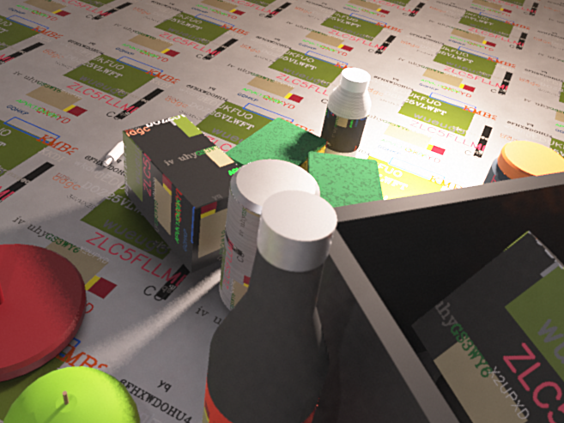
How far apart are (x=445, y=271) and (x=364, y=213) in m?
0.105

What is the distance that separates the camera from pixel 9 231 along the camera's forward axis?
0.510 meters

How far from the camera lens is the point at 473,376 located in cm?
33.4

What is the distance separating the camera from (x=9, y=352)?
40.5 centimetres

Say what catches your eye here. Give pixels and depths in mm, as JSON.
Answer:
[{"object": "bottle", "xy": [272, 337], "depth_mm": 252}, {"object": "plug", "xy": [114, 154], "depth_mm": 598}, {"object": "box", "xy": [179, 186], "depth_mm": 471}]

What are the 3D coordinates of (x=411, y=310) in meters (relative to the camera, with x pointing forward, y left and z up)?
(0.419, -0.094, -0.071)

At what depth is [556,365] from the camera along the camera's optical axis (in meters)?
0.309

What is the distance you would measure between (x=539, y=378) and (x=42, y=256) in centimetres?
37.7

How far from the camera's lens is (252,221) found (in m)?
0.402

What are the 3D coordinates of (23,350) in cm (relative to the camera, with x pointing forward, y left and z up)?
(40.8, 18.3, -9.9)

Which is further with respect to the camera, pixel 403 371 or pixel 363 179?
pixel 363 179

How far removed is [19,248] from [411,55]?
0.668 metres

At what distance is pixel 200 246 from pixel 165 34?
47.5 cm

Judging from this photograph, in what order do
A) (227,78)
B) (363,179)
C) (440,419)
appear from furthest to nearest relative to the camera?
(227,78)
(363,179)
(440,419)

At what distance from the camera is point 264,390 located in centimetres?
26.2

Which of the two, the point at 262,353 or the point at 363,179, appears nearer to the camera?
the point at 262,353

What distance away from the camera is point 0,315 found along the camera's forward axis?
1.400 feet

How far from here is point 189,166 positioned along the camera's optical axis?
0.493 metres
